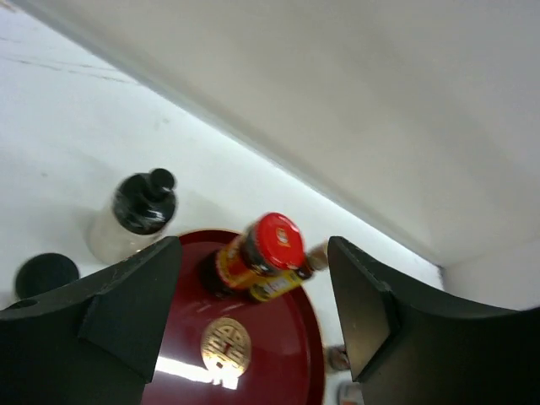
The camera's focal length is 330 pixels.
Operator: Which of point (99, 375) and point (24, 57) is at the greater distance from the camera?
Robot: point (24, 57)
Operator: Which of point (65, 169) and point (494, 257) is at the greater distance from the camera?
Robot: point (494, 257)
Operator: Which of point (80, 14) and point (515, 173) is at the greater distance from the camera?
Robot: point (515, 173)
Operator: What's the camera's distance to point (443, 184)? (in inches)
Robot: 26.3
Operator: Q: distance between point (515, 173) and point (80, 14)? (in inches)
Robot: 31.1
Operator: If I drew a straight line from point (494, 257) to point (65, 169), how long would it be? (in inches)
Robot: 38.0
